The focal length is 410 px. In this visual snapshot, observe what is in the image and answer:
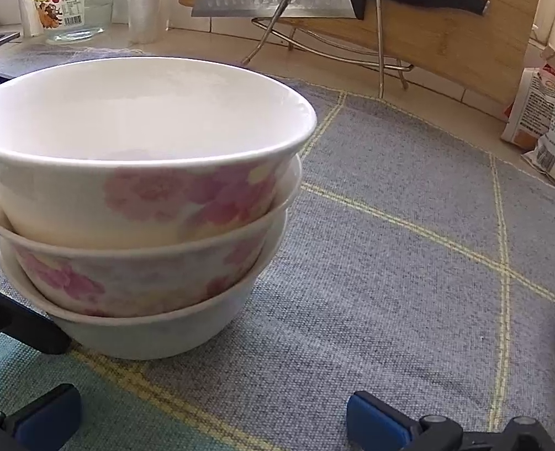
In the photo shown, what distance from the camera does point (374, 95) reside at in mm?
390

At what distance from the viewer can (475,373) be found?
168mm

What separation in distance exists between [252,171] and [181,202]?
1.7 centimetres

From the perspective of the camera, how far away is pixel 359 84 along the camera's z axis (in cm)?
40.6

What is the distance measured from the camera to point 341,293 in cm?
19.1

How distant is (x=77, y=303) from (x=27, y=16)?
1.970ft

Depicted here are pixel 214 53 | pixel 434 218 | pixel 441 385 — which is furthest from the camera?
pixel 214 53

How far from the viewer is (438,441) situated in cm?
7.6

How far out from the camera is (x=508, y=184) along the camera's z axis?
310mm

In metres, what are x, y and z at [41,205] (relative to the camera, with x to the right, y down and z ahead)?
(-0.053, -0.006, 0.082)

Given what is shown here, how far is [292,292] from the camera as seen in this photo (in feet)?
0.614

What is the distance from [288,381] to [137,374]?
60 millimetres

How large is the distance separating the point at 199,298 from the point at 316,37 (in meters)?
0.383

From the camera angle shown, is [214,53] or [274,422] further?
[214,53]

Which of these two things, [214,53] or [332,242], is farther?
[214,53]

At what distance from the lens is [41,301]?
0.105 meters

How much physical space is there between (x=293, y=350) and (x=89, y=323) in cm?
8.7

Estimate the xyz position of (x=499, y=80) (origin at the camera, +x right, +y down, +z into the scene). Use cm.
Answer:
(20.1, -13.7, 31.5)

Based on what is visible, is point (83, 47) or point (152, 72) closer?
point (152, 72)

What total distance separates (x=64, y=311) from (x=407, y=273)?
16.7cm

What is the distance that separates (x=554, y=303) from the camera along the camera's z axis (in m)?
0.214

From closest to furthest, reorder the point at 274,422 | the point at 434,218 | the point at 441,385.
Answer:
the point at 274,422
the point at 441,385
the point at 434,218

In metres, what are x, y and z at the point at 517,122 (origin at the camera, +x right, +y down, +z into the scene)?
(0.251, -0.116, 0.366)
